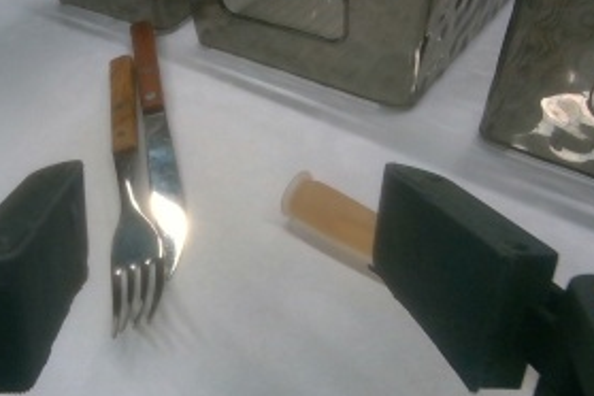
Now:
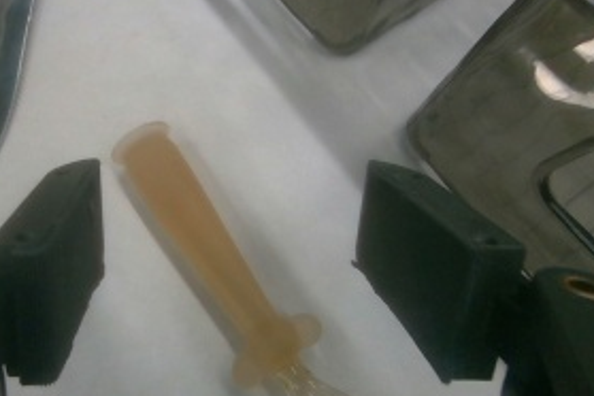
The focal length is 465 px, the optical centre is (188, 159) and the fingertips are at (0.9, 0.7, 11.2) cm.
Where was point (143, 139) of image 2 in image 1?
[299, 185]
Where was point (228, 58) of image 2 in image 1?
[327, 135]
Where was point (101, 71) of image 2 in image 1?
[239, 168]
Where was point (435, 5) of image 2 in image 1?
[453, 65]
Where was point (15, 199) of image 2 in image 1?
[213, 265]
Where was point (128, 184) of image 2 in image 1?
[298, 227]
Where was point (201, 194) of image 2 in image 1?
[362, 206]
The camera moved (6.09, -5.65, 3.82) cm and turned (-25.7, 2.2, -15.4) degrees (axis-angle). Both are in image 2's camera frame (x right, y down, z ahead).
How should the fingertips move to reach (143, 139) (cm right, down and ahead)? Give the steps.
Same point in image 1: (299, 185)
Lens distortion: small
Corrected for the turn = (299, 185) rotated by (25.7, -2.2, 15.4) degrees = (305, -1)
Shift in x = 305 - 143 = 162 px
Pixels from centre = 305 - 188 = 117 px
Depth = (focal length * move right - pixels from centre * move ahead) / shift = (465 * 6.09 - 117 * 3.82) / 162 = (2831.85 - 446.94) / 162 = 2384.91 / 162 = 14.7 cm
Right of the camera = (x - centre x) * depth / focal length = (143 - 188) * 14.7 / 465 = -1.4 cm
Down from the camera = (y - centre y) * depth / focal length = (139 - 159) * 14.7 / 465 = -0.6 cm
Offset = (right, down, depth) - fingertips = (-1.4, -0.6, 14.7) - (0.9, 0.7, 11.2) = (-2.3, -1.3, 3.5) cm
Between the fingers? no
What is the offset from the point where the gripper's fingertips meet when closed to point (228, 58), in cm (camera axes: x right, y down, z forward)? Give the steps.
Same point in image 1: (327, 135)
Lens distortion: small
Corrected for the turn = (327, 135) rotated by (25.7, -2.2, 15.4) degrees = (354, -48)
Shift in x = 354 - 228 = 126 px
Pixels from centre = 354 - 188 = 166 px
Depth = (focal length * move right - pixels from centre * move ahead) / shift = (465 * 6.09 - 166 * 3.82) / 126 = (2831.85 - 634.12) / 126 = 2197.73 / 126 = 17.4 cm
Right of the camera = (x - centre x) * depth / focal length = (228 - 188) * 17.4 / 465 = 1.5 cm
Down from the camera = (y - centre y) * depth / focal length = (58 - 159) * 17.4 / 465 = -3.8 cm
Offset = (right, down, depth) - fingertips = (1.5, -3.8, 17.4) - (0.9, 0.7, 11.2) = (0.6, -4.5, 6.2) cm
Between the fingers? no
